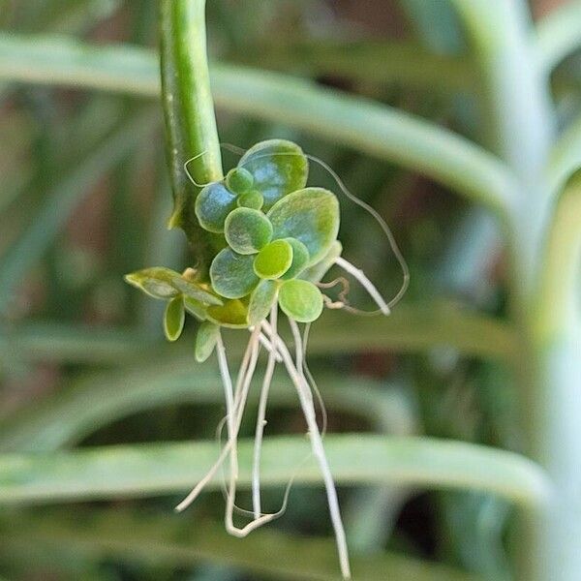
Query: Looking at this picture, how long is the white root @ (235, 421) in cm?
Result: 3.0cm, roughly.
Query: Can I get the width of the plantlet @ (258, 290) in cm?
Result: I'd put it at 2.5cm.
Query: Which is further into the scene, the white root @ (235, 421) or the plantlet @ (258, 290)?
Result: The white root, I'd say.
